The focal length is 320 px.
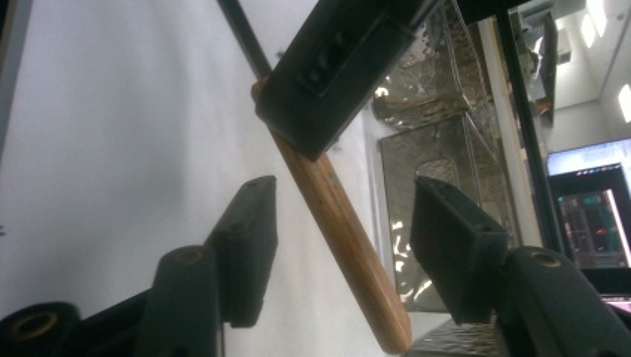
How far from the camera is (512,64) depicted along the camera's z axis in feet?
3.529

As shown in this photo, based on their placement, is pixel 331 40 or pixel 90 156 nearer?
pixel 331 40

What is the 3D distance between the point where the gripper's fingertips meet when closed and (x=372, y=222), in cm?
15.2

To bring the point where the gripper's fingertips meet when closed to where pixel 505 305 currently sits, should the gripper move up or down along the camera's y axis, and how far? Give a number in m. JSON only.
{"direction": "down", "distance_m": 0.020}

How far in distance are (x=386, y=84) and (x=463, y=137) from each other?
0.087 meters

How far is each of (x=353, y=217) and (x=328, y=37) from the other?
0.179ft

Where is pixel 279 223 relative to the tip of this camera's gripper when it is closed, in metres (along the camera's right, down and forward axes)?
(-0.027, 0.017, 0.054)

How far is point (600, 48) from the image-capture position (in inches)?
128.83

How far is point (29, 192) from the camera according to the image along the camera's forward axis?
87 mm

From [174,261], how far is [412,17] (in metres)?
0.073

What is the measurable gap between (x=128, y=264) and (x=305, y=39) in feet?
0.288

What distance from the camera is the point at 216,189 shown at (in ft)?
0.453

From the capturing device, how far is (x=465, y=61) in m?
0.492

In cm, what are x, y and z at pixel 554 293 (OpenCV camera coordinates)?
(4.1, 2.0, 5.6)

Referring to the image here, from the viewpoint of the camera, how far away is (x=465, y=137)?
0.249 meters

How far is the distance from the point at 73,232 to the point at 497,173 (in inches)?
19.02

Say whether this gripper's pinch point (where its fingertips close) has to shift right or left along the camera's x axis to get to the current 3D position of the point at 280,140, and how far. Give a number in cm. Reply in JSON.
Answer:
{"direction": "left", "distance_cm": 1.9}

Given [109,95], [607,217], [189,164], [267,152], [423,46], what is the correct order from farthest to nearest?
[607,217], [423,46], [267,152], [189,164], [109,95]

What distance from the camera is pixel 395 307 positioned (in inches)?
4.16

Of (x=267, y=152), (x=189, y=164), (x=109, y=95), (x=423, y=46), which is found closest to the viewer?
(x=109, y=95)

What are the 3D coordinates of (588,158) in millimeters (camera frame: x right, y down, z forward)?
(2369, -175, 2779)

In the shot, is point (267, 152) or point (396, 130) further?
point (396, 130)

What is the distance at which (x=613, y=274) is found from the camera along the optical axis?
4.307ft

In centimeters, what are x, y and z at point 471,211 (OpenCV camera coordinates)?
(3.8, 0.8, 7.9)

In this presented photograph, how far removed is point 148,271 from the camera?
10.8 cm

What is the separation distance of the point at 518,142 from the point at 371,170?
1.320 meters

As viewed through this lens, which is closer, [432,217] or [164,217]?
[432,217]
